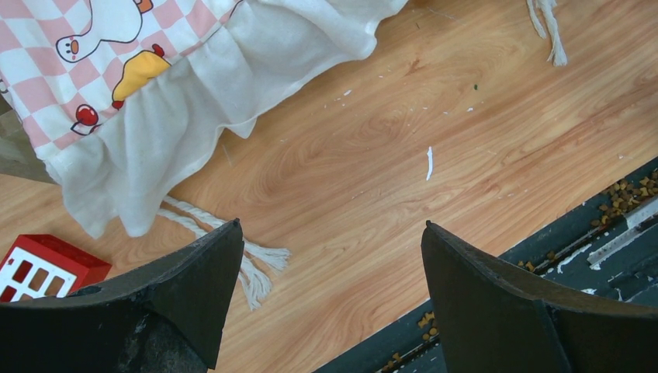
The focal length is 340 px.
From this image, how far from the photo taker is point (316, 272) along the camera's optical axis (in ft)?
1.01

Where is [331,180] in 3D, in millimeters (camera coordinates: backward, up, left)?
(-322, 8, 3)

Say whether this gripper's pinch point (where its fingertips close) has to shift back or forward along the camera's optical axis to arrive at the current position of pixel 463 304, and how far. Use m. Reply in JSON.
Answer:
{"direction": "back", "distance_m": 0.048}

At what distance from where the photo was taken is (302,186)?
0.32 m

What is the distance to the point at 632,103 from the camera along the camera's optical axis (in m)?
0.35

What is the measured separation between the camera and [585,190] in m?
0.34

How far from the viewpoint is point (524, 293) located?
0.08 meters

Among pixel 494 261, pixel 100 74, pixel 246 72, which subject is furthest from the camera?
pixel 246 72

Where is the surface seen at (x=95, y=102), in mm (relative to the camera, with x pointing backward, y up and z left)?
(-194, 51, 140)

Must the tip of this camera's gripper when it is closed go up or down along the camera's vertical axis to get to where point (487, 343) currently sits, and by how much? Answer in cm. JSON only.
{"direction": "down", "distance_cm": 2.2}

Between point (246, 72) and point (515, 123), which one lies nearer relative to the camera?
point (246, 72)

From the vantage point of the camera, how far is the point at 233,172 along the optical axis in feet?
1.04

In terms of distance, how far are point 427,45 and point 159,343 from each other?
35.4cm

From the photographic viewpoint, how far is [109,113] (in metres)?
0.20

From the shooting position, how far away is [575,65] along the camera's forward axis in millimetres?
353

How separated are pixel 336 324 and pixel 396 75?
0.813 ft

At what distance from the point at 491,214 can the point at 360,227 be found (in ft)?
0.43

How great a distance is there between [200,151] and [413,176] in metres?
0.19

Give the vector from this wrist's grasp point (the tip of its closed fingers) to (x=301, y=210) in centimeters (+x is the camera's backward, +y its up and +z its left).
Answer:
(-16.7, -0.2, 3.0)

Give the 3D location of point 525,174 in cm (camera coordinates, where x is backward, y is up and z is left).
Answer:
(-33.4, 1.5, -19.1)

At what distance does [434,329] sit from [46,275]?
33.9cm

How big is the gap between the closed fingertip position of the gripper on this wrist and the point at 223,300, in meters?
0.05

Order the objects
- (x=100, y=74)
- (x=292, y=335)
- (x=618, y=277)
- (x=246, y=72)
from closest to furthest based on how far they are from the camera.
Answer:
(x=100, y=74), (x=246, y=72), (x=292, y=335), (x=618, y=277)

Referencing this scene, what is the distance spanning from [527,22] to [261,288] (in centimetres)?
38.7

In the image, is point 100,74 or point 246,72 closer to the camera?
point 100,74

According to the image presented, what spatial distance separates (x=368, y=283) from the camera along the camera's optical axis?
31.1cm
